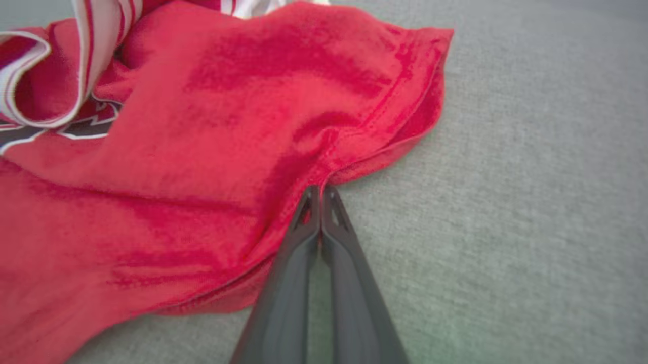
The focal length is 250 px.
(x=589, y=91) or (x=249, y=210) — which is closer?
(x=249, y=210)

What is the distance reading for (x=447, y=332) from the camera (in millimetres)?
81

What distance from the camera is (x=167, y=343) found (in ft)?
0.275

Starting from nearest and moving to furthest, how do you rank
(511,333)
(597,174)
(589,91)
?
(511,333), (597,174), (589,91)

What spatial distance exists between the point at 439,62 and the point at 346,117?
55 millimetres

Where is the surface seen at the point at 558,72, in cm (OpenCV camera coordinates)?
(13.7, -6.2, 14.1)

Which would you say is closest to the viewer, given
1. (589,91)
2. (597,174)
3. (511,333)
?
(511,333)

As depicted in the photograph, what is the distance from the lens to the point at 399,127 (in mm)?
112

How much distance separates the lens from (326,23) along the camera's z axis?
0.109 m

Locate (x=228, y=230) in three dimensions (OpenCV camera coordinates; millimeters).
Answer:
(-37, 20, 98)

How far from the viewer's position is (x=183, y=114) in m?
0.102

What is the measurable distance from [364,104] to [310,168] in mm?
42

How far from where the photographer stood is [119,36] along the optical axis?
12.4 centimetres

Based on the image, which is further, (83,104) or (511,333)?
(83,104)

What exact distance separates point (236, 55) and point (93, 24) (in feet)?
0.227

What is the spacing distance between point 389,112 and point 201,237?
0.097 m

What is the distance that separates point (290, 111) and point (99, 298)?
0.102m

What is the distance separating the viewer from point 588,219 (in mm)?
96

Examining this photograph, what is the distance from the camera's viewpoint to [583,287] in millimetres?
84

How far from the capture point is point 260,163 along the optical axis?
10.0 cm

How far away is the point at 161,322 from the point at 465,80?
0.593ft

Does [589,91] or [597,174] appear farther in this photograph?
[589,91]

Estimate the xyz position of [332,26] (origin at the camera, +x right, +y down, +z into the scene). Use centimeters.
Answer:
(0.4, -6.8, 11.0)
